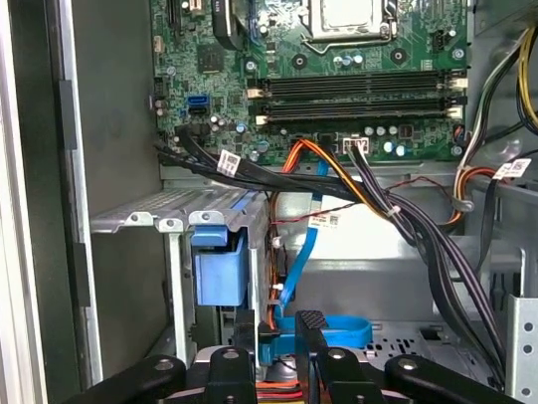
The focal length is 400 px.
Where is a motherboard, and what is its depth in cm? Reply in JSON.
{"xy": [326, 37], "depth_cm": 30.4}
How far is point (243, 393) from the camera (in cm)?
8.8
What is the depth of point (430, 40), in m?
0.298
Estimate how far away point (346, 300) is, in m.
0.346
